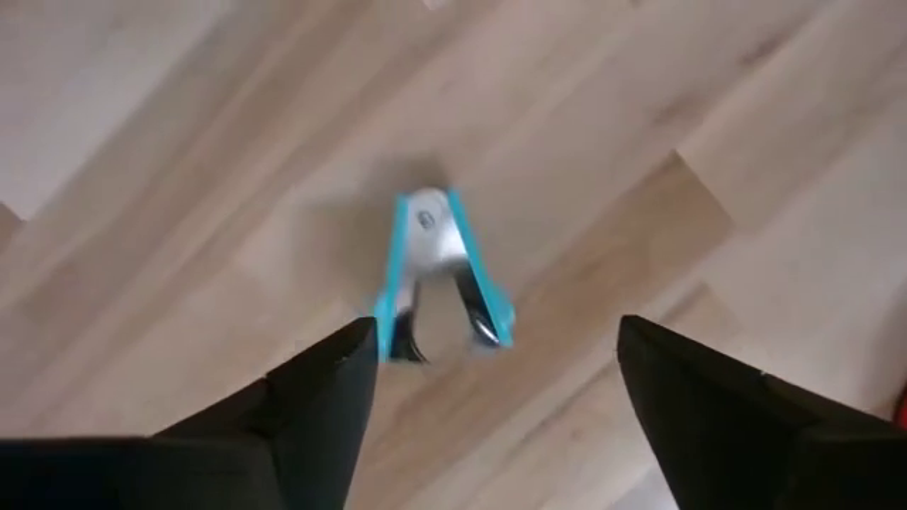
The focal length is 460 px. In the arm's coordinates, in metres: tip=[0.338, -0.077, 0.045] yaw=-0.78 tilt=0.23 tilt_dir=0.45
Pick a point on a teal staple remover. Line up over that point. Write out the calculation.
Teal staple remover: at (431, 235)
Where the gripper would land: (485, 297)
Gap right in the image ~ -0.016 m
Gap up in the image ~ 0.019 m
Image right, in the arm's axes = (cos(yaw), sin(yaw)) = (cos(-0.78), sin(-0.78)) = (0.711, -0.703)
Image up, in the arm's axes = (-sin(yaw), cos(yaw)) = (0.703, 0.711)
Move = gap right * image right + gap up * image up = -0.016 * (0.711, -0.703) + 0.019 * (0.703, 0.711) = (0.002, 0.025) m
Goal = tip + move = (0.338, -0.077) + (0.002, 0.025) = (0.340, -0.052) m
Length of the move = sqrt(0.002**2 + 0.025**2) = 0.025 m
Already lined up (within 0.02 m)? 0.025 >= 0.02, so no
